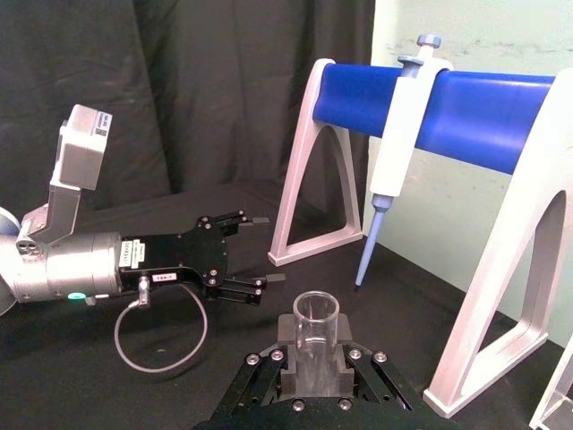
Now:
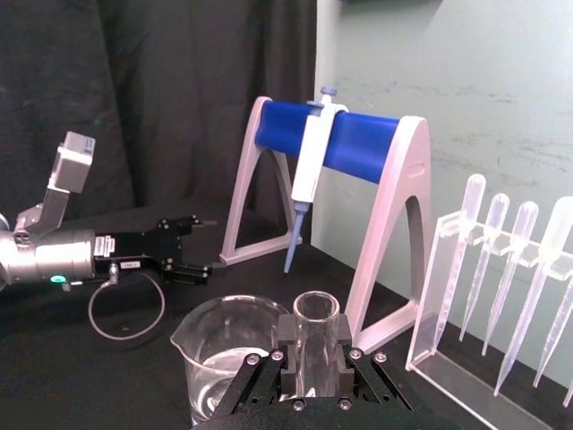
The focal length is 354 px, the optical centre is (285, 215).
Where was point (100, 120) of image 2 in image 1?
[131, 96]
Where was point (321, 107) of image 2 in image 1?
[420, 63]
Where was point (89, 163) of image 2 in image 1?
[102, 148]
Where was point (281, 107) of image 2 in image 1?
[349, 71]
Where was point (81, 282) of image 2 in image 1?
[107, 295]
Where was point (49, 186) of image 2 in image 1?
[53, 182]
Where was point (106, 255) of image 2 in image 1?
[135, 266]
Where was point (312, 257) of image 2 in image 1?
[380, 258]
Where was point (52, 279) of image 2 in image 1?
[69, 296]
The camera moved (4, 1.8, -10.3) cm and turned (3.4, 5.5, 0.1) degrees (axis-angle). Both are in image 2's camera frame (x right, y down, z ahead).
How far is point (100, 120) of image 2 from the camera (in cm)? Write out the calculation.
Match in image 1: (131, 96)
Lens distortion: small
Corrected for the turn = (131, 96) rotated by (-3.4, -5.5, -0.1) degrees = (92, 114)
Disparity in x = 92 − 100 = -8 px, too small to triangulate
Depth ≈ 71.7 cm
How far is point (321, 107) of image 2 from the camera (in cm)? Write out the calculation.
Match in image 1: (420, 63)
Lens distortion: small
Corrected for the turn = (420, 63) rotated by (-3.4, -5.5, -0.1) degrees = (380, 91)
Disparity in x = 380 − 321 = 59 px
Pixels from centre = 380 − 285 = 95 px
Depth = (focal length × move right − pixels from centre × move ahead) / disparity = (354 × 4 − 95 × (-10.3)) / 59 = (1416 − (-978.5)) / 59 = 2394.5 / 59 = 40.6 cm
